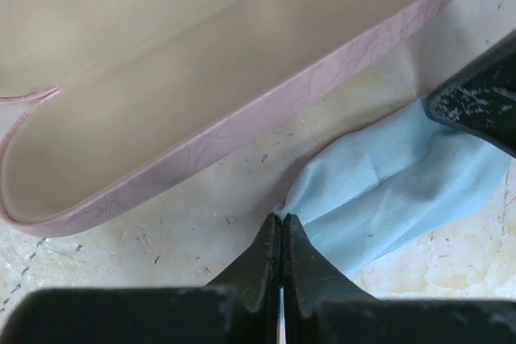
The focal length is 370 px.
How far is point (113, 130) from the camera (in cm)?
13.8
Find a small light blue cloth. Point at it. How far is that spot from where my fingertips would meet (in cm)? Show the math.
Where the fingertips would meet: pixel (283, 224), depth: about 14.9 cm
Small light blue cloth: pixel (408, 175), depth: about 16.0 cm
Forward = object depth - fingertip depth = 16.0 - 14.9 = 1.1 cm
Right of the fingertips: about 5.4 cm
Down from the fingertips: about -2.0 cm
Total distance = sqrt(forward^2 + right^2 + down^2) = sqrt(1.1^2 + 5.4^2 + (-2.0)^2) = 5.9 cm
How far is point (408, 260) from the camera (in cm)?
17.3
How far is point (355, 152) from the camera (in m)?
0.154
